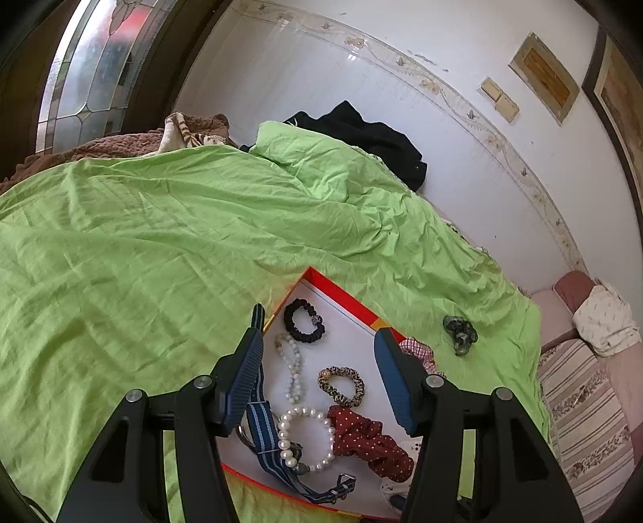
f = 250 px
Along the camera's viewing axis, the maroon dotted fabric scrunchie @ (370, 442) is 0.17 metres out.
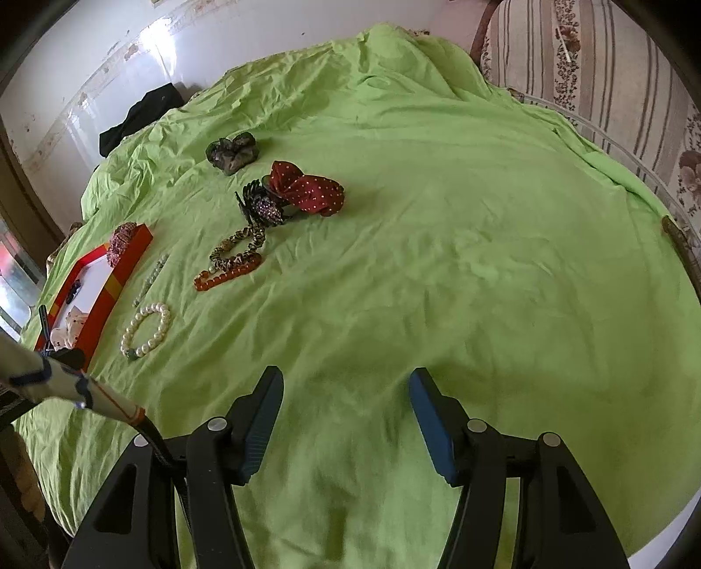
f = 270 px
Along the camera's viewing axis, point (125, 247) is 0.28 metres out.
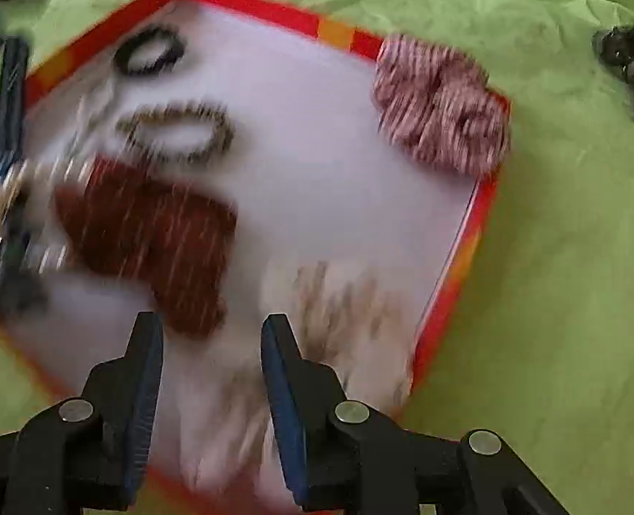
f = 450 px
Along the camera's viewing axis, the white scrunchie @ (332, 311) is 0.16 metres out.
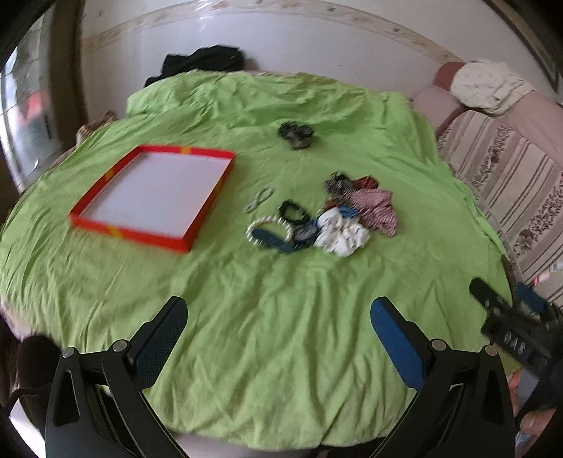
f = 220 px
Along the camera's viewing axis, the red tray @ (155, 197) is 0.34 metres out.
